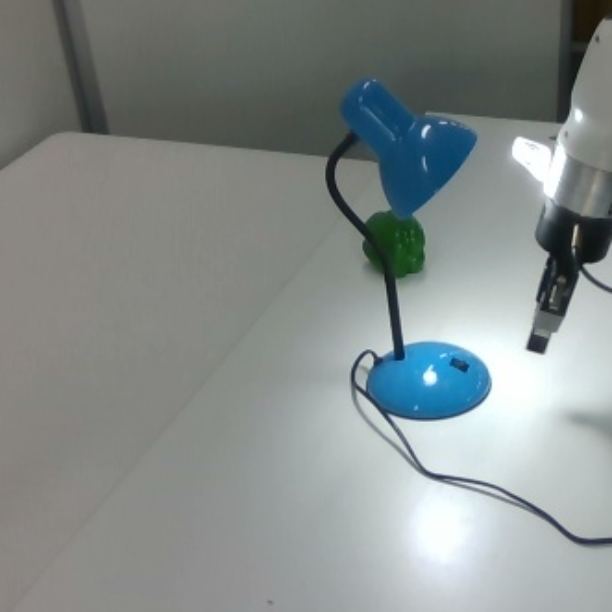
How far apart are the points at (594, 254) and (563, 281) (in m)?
0.041
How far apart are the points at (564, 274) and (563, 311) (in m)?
0.036
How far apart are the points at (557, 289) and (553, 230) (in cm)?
5.8
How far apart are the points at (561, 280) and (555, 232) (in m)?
0.049
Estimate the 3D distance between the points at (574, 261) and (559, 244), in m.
0.022
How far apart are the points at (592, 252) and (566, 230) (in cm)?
3.6
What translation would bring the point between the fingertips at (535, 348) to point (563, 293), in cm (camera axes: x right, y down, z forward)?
1.8, -4.9, -8.7
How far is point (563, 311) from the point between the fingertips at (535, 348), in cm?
10.8
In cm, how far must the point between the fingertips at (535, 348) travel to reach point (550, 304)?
10.8
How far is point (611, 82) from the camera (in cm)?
97.3
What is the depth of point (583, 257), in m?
1.083
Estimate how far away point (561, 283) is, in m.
1.099
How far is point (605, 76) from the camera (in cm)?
97.4
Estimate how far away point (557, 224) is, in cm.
107.1
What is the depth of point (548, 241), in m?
1.086
